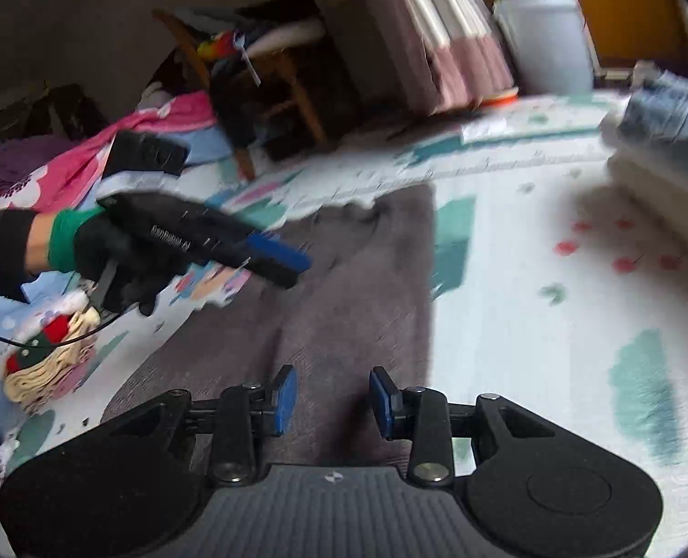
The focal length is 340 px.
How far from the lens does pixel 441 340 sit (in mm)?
245

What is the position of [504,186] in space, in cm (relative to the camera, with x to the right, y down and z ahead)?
(22.0, -12.8, 41.7)

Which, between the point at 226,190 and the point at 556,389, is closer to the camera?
the point at 556,389

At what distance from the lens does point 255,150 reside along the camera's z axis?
1362 mm

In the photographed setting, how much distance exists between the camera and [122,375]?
394 millimetres

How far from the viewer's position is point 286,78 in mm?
1001

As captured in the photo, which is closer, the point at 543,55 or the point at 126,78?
the point at 543,55

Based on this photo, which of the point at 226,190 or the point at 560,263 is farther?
the point at 226,190

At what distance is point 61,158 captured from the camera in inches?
26.09

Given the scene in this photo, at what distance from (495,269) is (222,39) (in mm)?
1281

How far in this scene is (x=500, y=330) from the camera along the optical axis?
22.9 centimetres

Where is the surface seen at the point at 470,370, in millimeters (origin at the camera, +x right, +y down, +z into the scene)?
(86, 61, 212)

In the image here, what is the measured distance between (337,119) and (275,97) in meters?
0.29

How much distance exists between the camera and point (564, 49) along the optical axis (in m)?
0.75

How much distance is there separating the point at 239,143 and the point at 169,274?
1120mm

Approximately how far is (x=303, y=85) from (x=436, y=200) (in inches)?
34.82

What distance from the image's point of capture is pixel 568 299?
221mm

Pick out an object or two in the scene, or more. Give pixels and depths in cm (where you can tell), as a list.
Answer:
- sweater (363, 277)
- wooden chair (306, 106): 105.3 cm
- white bucket (546, 34)
